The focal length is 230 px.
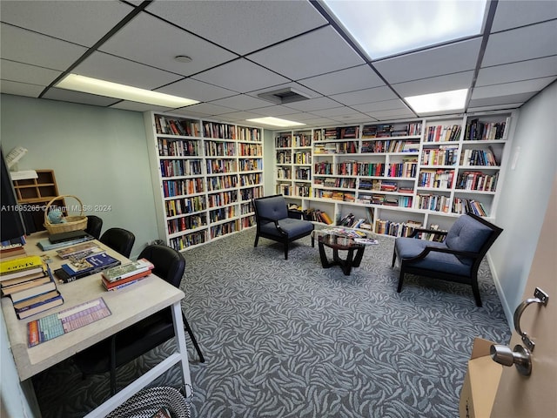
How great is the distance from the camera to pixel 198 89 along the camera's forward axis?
2248mm

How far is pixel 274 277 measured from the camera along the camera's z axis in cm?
294

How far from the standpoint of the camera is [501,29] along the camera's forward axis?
1201mm

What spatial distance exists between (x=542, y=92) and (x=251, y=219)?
4497 millimetres

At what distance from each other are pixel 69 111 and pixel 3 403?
3247mm

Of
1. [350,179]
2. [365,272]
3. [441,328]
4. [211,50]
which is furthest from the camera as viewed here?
[350,179]

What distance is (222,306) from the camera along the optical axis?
236cm

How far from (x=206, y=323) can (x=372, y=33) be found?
2.51 metres

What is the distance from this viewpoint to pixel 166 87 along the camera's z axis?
7.19 feet

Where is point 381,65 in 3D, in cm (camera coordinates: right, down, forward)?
(75, -104, 168)

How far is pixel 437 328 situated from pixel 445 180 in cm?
261

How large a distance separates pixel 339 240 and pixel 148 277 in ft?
7.47

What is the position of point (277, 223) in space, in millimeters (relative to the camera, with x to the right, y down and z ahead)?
(-20, 220, 3525)

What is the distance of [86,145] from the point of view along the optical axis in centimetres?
288

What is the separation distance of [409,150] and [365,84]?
237 cm

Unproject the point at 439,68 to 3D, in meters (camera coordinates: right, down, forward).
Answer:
(1.20, -1.05, 1.72)

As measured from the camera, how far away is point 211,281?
2.84m

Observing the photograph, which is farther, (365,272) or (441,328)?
(365,272)

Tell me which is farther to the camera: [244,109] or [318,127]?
[318,127]

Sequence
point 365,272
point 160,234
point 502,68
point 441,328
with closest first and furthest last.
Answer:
point 502,68
point 441,328
point 365,272
point 160,234

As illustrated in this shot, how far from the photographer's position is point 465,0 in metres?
1.04

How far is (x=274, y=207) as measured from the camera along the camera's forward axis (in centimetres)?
403

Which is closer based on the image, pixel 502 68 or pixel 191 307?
pixel 502 68
